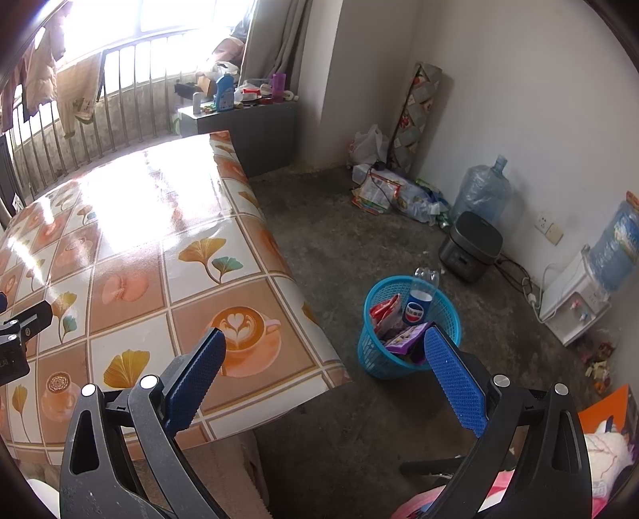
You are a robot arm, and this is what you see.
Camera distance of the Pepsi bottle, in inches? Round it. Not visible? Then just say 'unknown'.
Looks like 22 inches.
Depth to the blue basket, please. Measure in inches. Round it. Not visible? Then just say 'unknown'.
Estimated at 21 inches.
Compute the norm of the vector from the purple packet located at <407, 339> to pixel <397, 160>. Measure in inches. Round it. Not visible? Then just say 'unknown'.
48 inches or so.
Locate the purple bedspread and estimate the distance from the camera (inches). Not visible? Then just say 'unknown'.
unknown
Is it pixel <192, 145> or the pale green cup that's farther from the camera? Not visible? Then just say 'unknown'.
unknown
